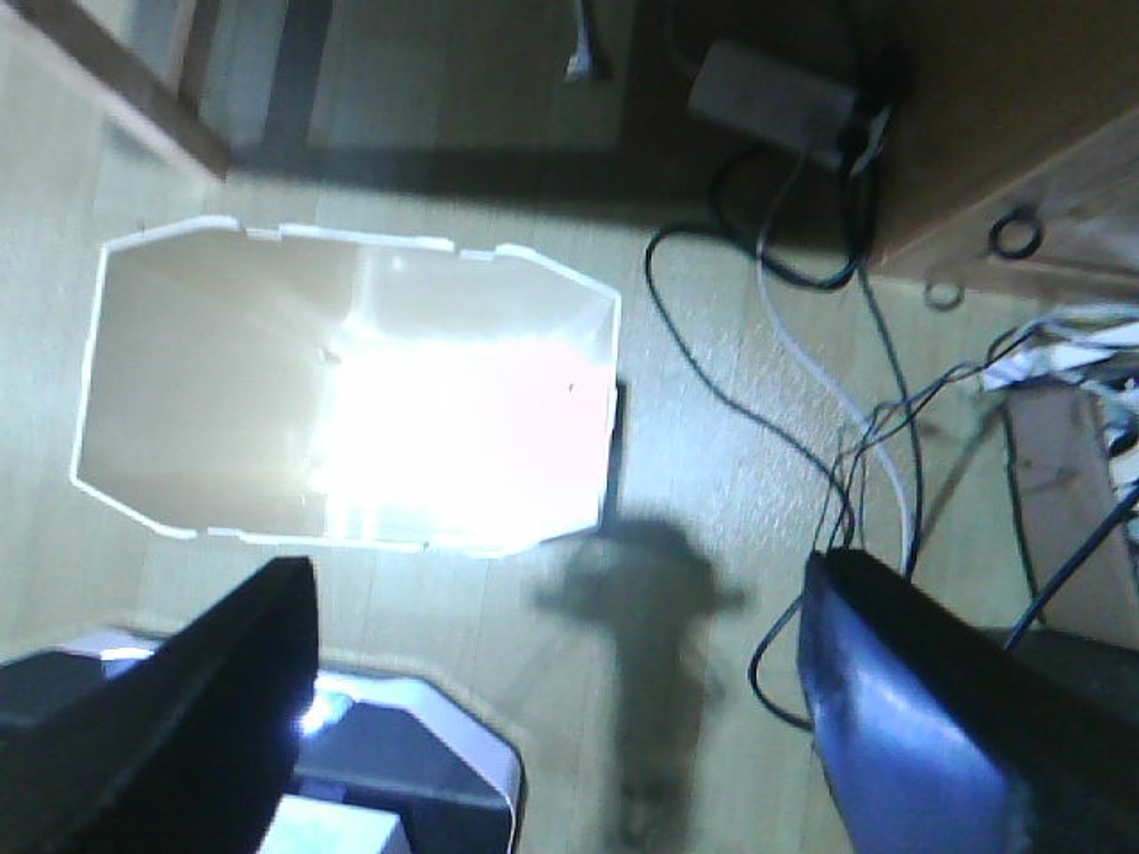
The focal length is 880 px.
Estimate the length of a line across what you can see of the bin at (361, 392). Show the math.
Real span ~ 35.0 cm
Opposite edges: (82, 365), (612, 417)
Span in the image = sqrt((612 - 82)**2 + (417 - 365)**2) = 533 px
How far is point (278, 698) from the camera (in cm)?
10.0
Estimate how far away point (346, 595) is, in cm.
96.9
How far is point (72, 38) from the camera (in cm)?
72.0
